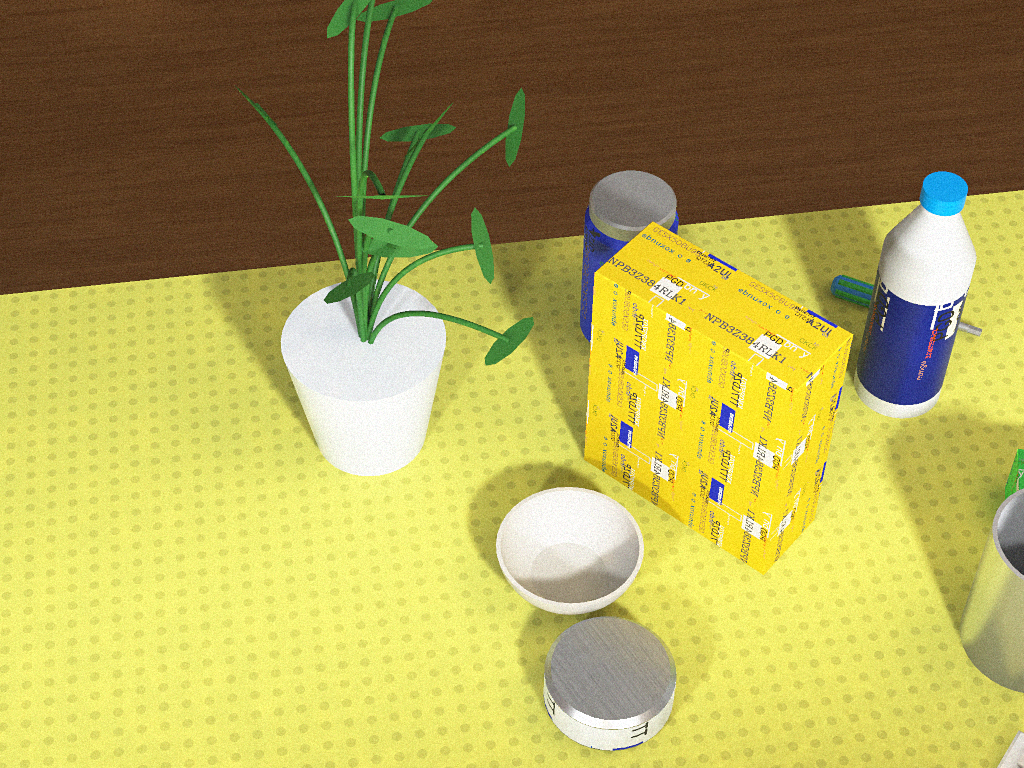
Operator: how far apart the can located at (x=609, y=683) and the bowl located at (x=569, y=550)
A) 0.13 metres
B) 0.07 metres
Robot: A
Operator: I want to know how far the surface at (x=765, y=91) is from the box located at (x=711, y=394).
A) 1.81 metres
B) 3.77 metres
Robot: A
Operator: Distance between the surface at (x=844, y=755) and the bottle located at (x=917, y=303) please
A) 0.69 metres
B) 1.02 metres
C) 0.47 metres
D) 0.32 metres
Robot: D
Operator: Work out how far the surface at (x=853, y=429) is from the surface at (x=844, y=409). I need it in metres.
Robot: 0.02 metres
Operator: Any idea how far the surface at (x=330, y=390) is from the surface at (x=973, y=631)?
A) 0.46 metres
B) 0.28 metres
C) 0.17 metres
Robot: A
Operator: is the bowl located at (x=569, y=550) closer than 0.5 metres to the camera
A) No
B) Yes
Robot: A
Operator: Does the surface at (x=844, y=755) sit beyond the 3 metres mark from the camera?
A) No
B) Yes
Robot: A
Operator: Estimate depth: the can located at (x=609, y=683).
A) 0.74 metres
B) 3.13 metres
C) 1.94 metres
D) 1.20 metres
Robot: D
